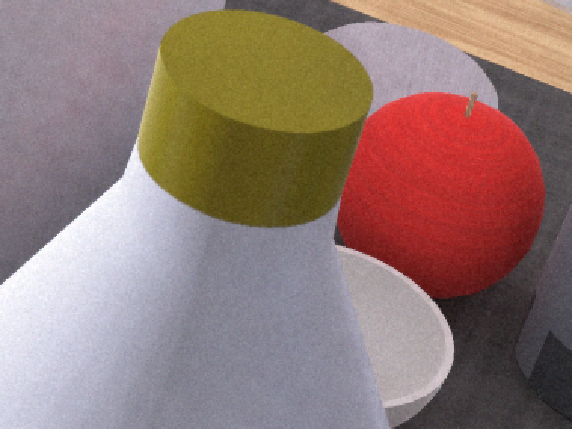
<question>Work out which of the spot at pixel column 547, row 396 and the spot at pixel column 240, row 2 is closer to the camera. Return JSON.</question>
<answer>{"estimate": "spot at pixel column 547, row 396"}</answer>
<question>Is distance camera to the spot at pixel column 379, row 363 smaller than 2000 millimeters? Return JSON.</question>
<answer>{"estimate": true}</answer>
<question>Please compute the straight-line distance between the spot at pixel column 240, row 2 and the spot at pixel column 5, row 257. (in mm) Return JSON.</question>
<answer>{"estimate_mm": 307}</answer>
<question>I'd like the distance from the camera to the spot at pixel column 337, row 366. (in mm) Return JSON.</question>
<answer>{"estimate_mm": 279}</answer>
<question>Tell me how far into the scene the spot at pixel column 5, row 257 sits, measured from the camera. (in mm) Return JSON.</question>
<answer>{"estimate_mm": 639}</answer>
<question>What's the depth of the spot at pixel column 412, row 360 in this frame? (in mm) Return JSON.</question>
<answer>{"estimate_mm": 698}</answer>
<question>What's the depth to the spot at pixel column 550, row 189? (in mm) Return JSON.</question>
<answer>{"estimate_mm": 848}</answer>
